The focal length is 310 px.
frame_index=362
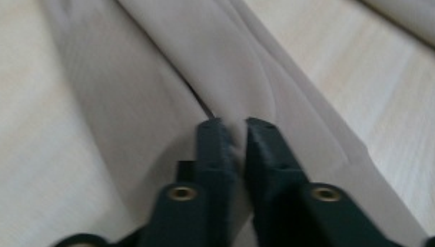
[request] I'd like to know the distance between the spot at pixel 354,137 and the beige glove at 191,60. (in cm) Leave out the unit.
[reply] 7.0
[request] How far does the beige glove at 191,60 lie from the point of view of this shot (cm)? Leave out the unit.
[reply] 12.1
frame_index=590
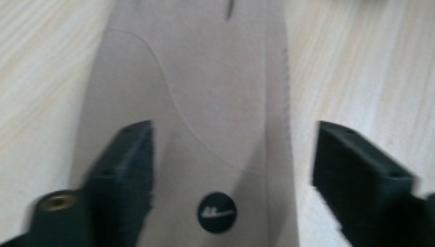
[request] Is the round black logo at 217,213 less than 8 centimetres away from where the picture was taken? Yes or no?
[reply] no
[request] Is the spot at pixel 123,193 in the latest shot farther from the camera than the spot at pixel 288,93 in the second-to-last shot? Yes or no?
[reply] no
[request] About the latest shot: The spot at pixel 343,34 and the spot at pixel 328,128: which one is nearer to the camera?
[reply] spot at pixel 328,128
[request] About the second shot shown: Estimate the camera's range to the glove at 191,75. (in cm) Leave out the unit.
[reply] 16.9
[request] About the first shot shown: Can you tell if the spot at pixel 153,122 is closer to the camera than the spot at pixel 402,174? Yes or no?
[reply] yes
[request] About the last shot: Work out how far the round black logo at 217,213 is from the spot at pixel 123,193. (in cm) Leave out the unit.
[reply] 7.2
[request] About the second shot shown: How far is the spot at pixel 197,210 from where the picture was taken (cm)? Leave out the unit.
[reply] 13.4
